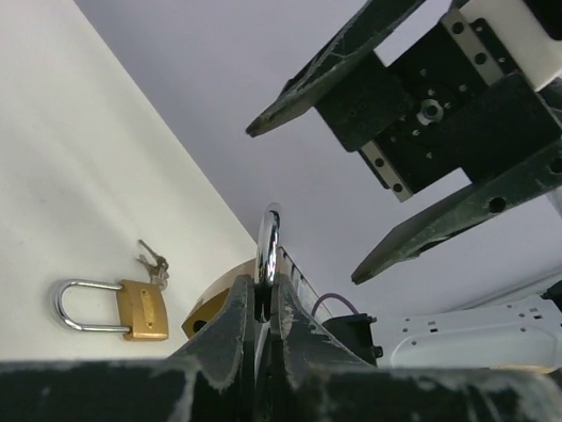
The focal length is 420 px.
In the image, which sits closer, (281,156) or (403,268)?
(281,156)

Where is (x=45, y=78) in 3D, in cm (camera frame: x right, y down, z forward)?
(-25.1, -14.1, 43.8)

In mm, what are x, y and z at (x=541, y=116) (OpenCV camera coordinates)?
(130, -47, 211)

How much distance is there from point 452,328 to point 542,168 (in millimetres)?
280

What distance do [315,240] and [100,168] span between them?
0.43 metres

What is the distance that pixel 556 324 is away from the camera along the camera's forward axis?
416mm

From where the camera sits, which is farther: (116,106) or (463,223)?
(116,106)

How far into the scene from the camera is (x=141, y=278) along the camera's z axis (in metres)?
0.42

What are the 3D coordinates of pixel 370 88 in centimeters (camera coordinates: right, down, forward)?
(5.2, -7.1, 24.6)

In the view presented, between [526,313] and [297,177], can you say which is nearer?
[526,313]

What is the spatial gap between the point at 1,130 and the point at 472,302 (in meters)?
0.78

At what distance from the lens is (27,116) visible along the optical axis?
0.39 m

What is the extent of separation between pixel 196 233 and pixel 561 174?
16.85 inches

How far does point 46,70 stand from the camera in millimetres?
446

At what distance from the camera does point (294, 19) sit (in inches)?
24.40

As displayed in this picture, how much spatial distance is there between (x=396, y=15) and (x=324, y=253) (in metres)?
0.60

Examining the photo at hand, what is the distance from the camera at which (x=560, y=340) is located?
1.330ft

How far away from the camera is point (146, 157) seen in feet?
1.75

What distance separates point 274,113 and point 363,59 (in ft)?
0.24

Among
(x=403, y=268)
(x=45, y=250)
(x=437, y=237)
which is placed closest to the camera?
(x=437, y=237)

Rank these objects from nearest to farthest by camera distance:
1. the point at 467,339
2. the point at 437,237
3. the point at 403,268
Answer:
the point at 437,237 < the point at 467,339 < the point at 403,268

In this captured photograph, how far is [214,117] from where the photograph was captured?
2.277ft

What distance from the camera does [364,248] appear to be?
0.77 m
